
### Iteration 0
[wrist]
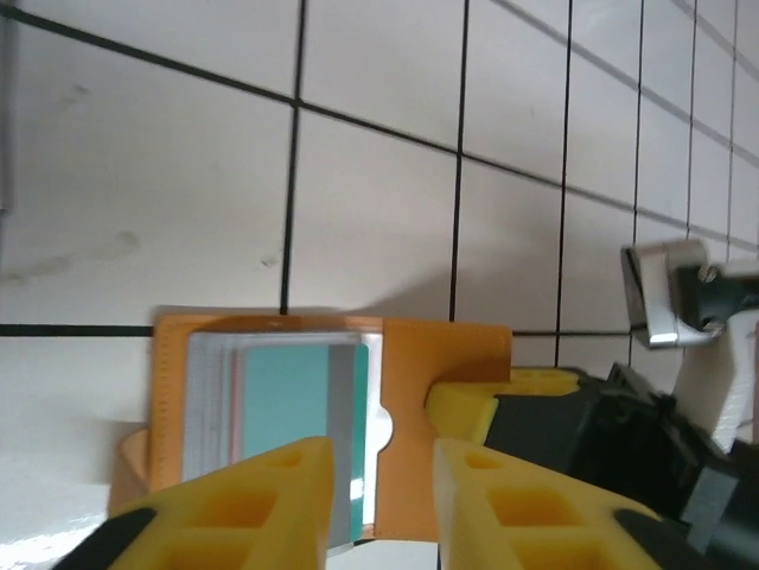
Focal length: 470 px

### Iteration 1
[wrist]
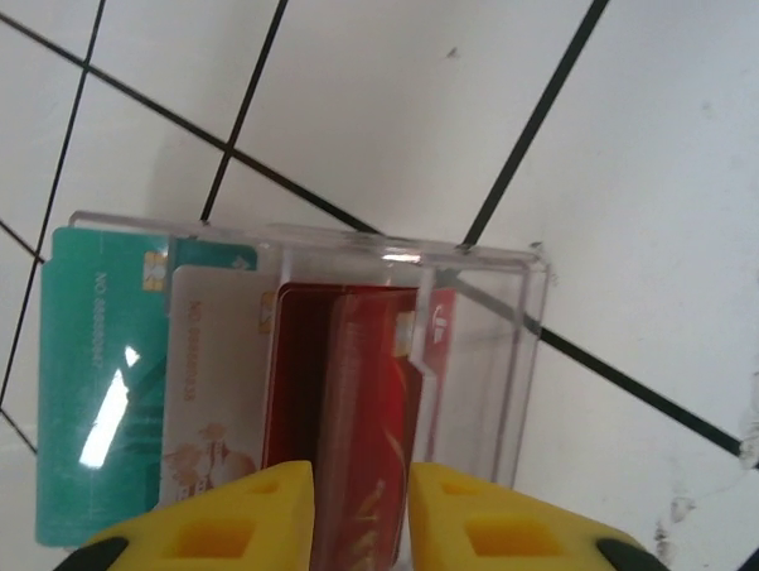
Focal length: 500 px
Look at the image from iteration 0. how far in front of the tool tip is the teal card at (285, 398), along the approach 7.9 cm more.
